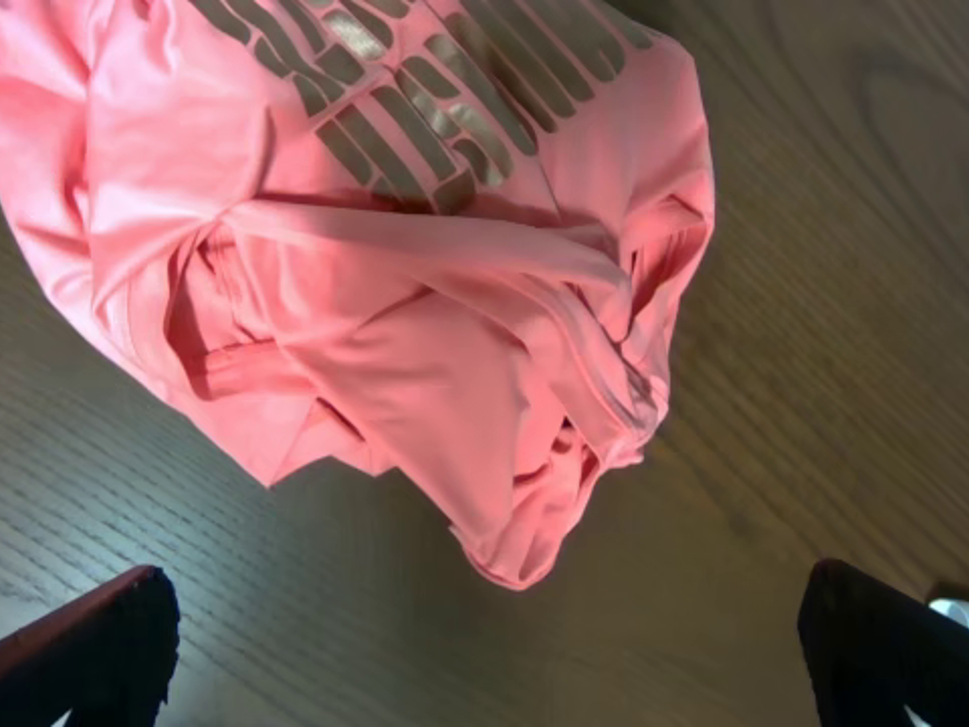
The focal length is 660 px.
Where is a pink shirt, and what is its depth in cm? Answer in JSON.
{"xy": [225, 138], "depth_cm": 22.7}
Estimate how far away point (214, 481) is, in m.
0.278
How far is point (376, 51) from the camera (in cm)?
25.9
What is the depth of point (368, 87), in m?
0.254
